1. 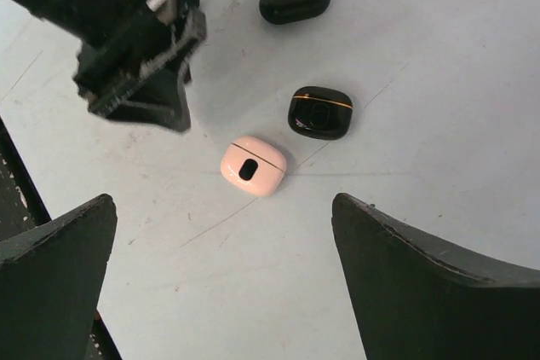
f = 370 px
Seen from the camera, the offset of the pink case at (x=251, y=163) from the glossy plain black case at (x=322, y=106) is 6.0 centimetres left, 4.8 centimetres down and 0.3 centimetres back.
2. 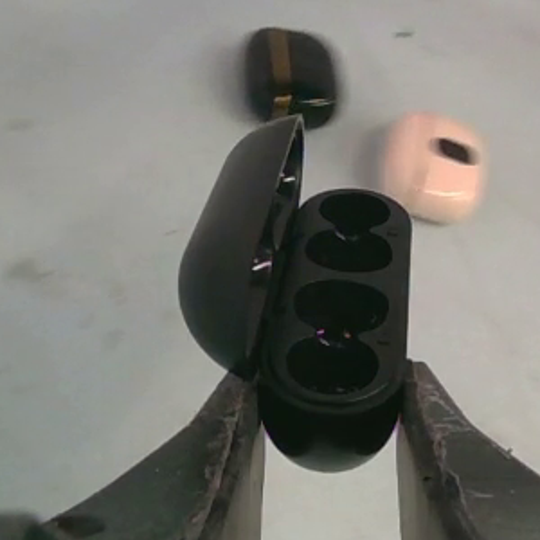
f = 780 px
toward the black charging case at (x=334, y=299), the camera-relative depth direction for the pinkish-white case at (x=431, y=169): closer
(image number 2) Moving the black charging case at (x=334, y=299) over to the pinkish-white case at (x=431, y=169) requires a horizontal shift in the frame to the right.
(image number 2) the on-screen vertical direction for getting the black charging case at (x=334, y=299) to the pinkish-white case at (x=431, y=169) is up
